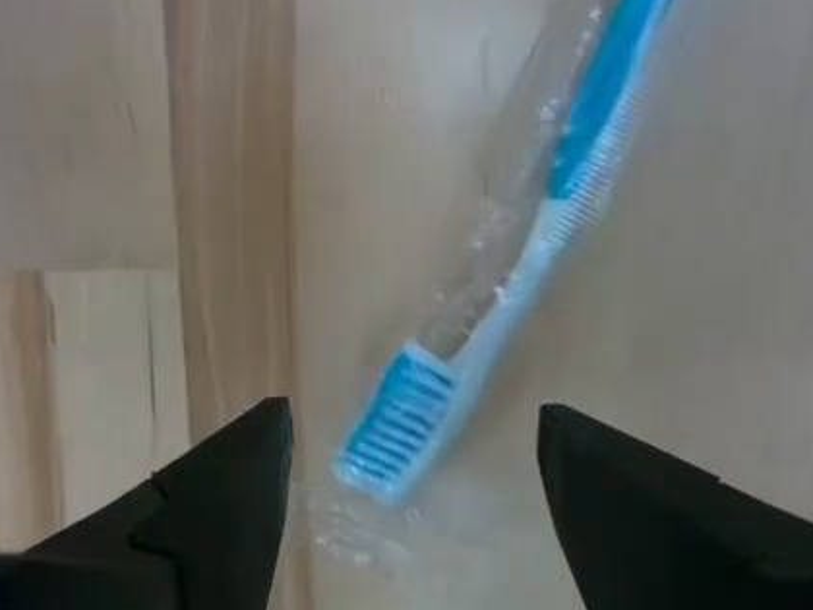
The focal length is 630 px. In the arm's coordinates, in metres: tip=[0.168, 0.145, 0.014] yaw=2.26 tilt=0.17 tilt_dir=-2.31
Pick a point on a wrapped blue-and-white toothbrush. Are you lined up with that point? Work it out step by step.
Wrapped blue-and-white toothbrush: at (500, 332)
Going straight down, the gripper lands at: (415, 414)
Gap right in the image ≈ 0.016 m
Gap up in the image ≈ 0.014 m
Image right, in the arm's axes = (cos(yaw), sin(yaw)) = (cos(2.26), sin(2.26)) = (-0.636, 0.772)
Image up, in the arm's axes = (-sin(yaw), cos(yaw)) = (-0.772, -0.636)
Move = gap right × image right + gap up × image up = 0.016 × (-0.636, 0.772) + 0.014 × (-0.772, -0.636) = (-0.021, 0.003) m
New position = tip + move = (0.168, 0.145) + (-0.021, 0.003) = (0.147, 0.148) m
Length of the move = √((-0.021)² + 0.003²) = 0.021 m
Lined up (within 0.02 m)? 0.021 ≥ 0.02, so no
